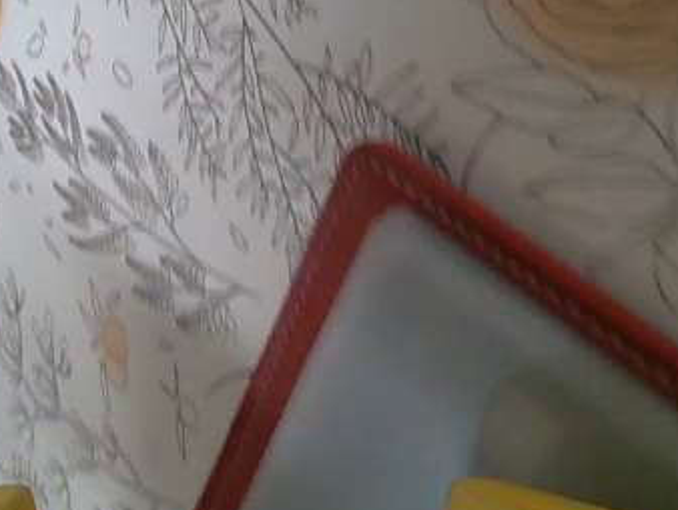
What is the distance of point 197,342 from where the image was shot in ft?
0.520

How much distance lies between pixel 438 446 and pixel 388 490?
0.045 feet

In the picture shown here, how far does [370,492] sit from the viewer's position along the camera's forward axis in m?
0.125

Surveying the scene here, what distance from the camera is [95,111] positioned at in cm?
17.1

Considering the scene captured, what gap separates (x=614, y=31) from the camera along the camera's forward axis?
94 millimetres

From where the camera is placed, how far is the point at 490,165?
0.353 feet

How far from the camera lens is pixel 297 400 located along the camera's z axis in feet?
0.442

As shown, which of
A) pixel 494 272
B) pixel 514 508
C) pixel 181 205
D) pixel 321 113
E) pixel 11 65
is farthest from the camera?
pixel 11 65

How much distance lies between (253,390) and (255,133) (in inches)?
1.85

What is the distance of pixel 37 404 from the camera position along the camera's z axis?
21.6cm

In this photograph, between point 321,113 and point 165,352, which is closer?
point 321,113

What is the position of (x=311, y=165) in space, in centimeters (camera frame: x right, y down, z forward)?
(-0.5, -1.5, 12.9)

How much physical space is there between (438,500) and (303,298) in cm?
3.8

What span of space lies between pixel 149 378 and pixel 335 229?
72 millimetres

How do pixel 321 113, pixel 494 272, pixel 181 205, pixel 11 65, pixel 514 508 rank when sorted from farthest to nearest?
pixel 11 65, pixel 181 205, pixel 321 113, pixel 494 272, pixel 514 508

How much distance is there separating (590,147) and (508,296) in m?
0.021

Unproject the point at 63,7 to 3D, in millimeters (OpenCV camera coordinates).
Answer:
(-64, -58, 173)

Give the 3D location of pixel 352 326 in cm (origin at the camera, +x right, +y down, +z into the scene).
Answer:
(0.2, 1.1, 12.2)

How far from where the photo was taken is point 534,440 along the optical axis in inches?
4.07

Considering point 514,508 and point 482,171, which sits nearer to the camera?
point 514,508

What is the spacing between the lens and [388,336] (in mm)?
117

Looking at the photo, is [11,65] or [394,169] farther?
[11,65]
